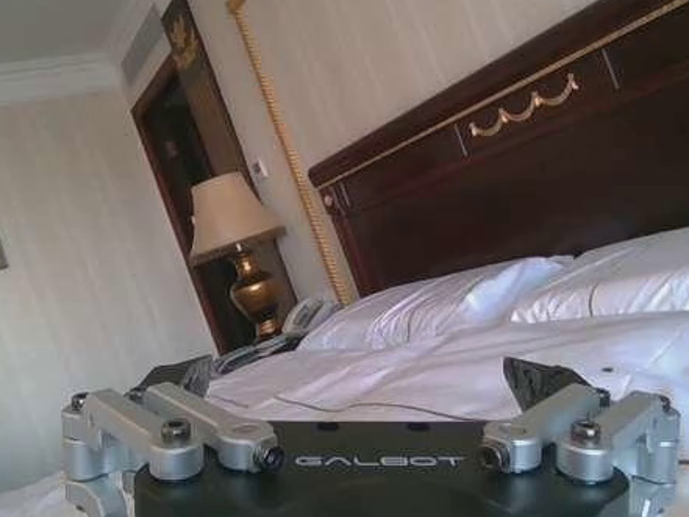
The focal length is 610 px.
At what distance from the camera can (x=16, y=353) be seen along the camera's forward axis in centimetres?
326.6

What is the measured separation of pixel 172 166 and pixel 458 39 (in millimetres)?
2496

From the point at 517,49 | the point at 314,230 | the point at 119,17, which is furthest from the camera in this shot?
the point at 119,17

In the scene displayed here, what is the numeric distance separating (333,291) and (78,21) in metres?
2.139

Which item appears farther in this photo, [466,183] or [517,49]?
[466,183]

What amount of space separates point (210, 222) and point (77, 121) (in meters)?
1.661

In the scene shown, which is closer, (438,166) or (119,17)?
(438,166)

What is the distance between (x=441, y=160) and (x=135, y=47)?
2.419 metres

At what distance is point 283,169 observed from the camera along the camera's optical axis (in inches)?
103.08

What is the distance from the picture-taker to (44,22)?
3.144 m

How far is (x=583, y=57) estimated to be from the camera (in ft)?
4.556

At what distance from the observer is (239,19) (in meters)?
2.513

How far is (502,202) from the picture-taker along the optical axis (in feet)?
5.613

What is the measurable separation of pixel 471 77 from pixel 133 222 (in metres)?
2.669

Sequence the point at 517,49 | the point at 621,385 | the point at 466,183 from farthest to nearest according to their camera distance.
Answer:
the point at 466,183
the point at 517,49
the point at 621,385

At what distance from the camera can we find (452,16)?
169.1 centimetres

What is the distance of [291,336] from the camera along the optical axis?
7.641ft

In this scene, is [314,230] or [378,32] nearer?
[378,32]

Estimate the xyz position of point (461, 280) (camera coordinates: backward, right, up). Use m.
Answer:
(-1.666, 0.316, -0.058)

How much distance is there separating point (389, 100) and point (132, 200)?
2.285 meters

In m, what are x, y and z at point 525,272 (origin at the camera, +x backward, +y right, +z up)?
(-1.563, 0.458, -0.035)

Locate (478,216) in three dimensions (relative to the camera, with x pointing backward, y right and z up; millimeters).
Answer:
(-1795, 392, 124)

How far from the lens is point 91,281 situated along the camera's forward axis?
11.571ft
